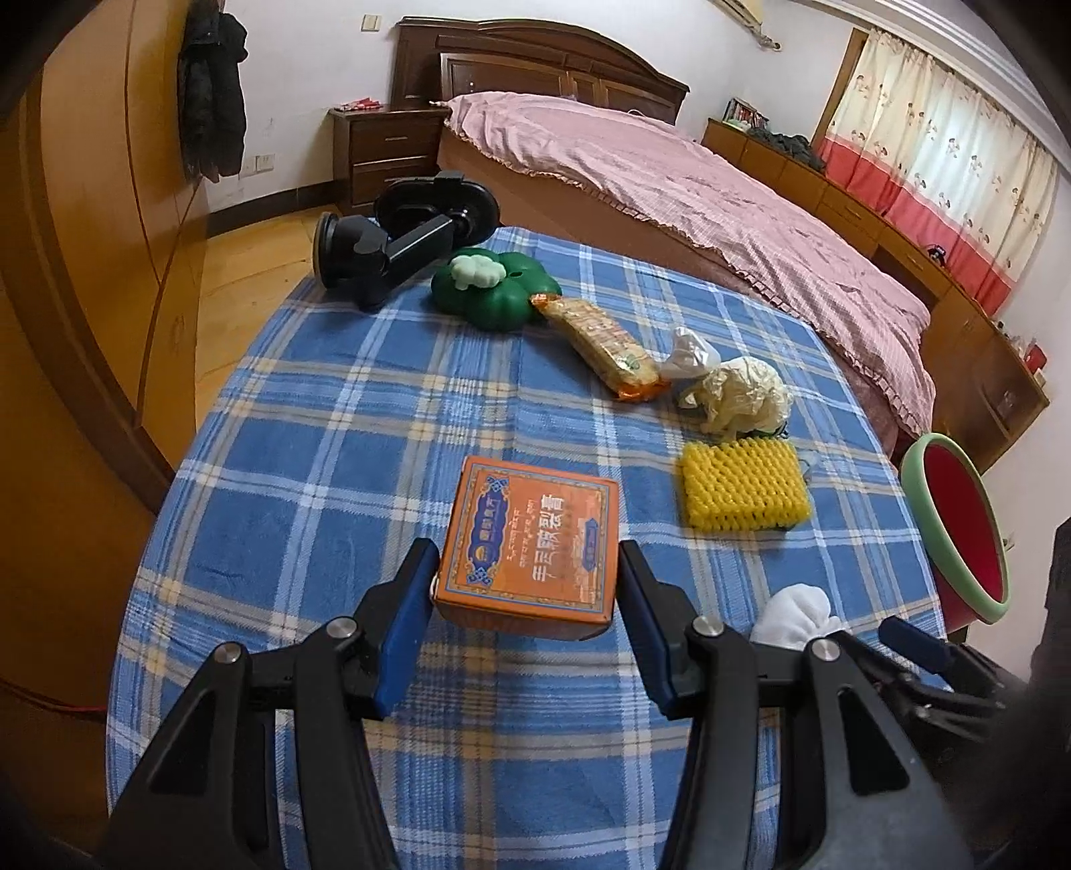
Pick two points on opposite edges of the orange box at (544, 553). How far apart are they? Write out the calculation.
Actual span ≈ 4.6 cm
Edges: (447, 537), (616, 565)
Span in the image = √((616 - 447)² + (565 - 537)²) = 171 px
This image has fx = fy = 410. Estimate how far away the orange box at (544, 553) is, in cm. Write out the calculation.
Depth = focal length · actual span / span in the image = 410 · 4.6 / 171 = 11.0 cm
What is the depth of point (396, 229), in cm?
32.2
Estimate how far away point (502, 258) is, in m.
0.30
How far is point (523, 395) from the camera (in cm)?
24.8
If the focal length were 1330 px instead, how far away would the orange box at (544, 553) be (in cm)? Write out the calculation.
Depth = focal length · actual span / span in the image = 1330 · 4.6 / 171 = 35.8 cm
